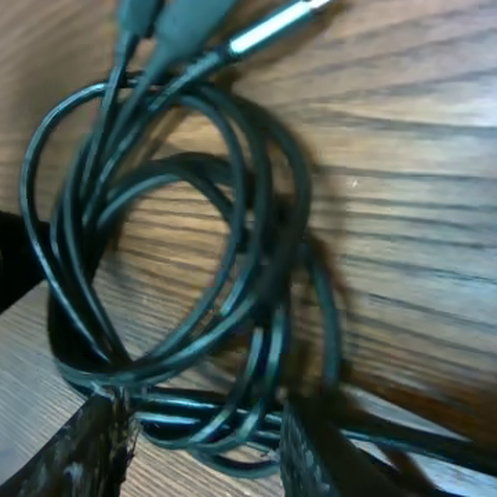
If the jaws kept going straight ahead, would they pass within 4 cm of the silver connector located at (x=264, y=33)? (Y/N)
N

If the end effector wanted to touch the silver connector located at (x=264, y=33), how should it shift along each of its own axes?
right: 1.4 cm, up: 7.3 cm, forward: 5.9 cm

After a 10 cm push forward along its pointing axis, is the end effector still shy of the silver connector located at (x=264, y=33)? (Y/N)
N

